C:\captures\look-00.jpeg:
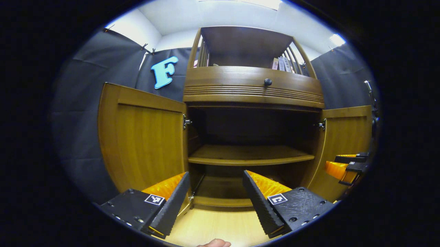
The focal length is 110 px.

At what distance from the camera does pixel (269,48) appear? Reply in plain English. The picture puts pixel (269,48) at a depth of 0.55 metres.
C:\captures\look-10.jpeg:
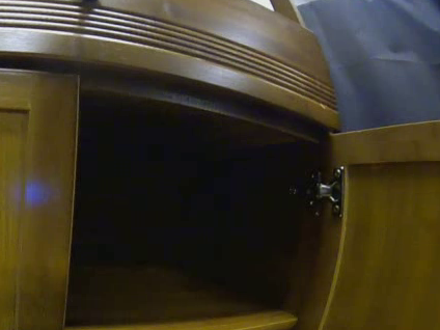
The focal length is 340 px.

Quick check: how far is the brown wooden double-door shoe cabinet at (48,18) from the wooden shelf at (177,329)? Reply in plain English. The vector from the brown wooden double-door shoe cabinet at (48,18) to the wooden shelf at (177,329) has a length of 0.29 metres.
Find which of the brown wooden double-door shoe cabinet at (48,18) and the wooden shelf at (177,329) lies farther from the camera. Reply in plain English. When the brown wooden double-door shoe cabinet at (48,18) and the wooden shelf at (177,329) are compared by camera distance, the farther is the wooden shelf.
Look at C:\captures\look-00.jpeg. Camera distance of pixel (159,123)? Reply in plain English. Along the camera's viewing axis, pixel (159,123) is 0.23 metres out.
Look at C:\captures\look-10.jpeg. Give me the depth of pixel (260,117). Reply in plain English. Pixel (260,117) lies at roughly 0.31 metres from the camera.
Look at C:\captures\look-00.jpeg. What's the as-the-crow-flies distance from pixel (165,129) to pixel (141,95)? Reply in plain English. The vector from pixel (165,129) to pixel (141,95) has a length of 0.12 metres.
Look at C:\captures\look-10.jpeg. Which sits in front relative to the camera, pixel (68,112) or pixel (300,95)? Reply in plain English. Checking pixel (68,112) against pixel (300,95), the one with less depth is pixel (68,112).
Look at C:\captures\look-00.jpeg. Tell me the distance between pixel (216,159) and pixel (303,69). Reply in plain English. Measured in 3D, the distance from pixel (216,159) to pixel (303,69) is 1.01 metres.
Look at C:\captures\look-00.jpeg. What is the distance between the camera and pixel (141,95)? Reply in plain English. As far as I can tell, pixel (141,95) is 0.16 metres from the camera.
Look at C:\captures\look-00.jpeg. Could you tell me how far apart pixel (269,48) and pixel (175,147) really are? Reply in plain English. As the crow flies, pixel (269,48) to pixel (175,147) is 0.89 metres.
